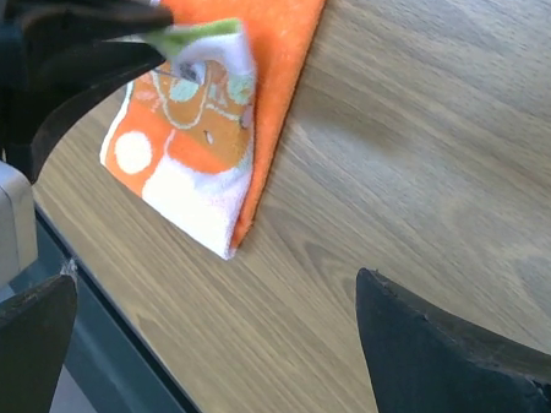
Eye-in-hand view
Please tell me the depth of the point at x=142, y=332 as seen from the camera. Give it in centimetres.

Depth: 40.2 cm.

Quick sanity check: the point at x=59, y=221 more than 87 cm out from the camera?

No.

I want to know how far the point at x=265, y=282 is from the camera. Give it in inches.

It's 12.1 in away.

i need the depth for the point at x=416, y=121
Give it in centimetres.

Around 23.0 cm.

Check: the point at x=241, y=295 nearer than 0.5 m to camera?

Yes.

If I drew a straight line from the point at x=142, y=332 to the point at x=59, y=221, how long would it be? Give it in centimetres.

14.1 cm

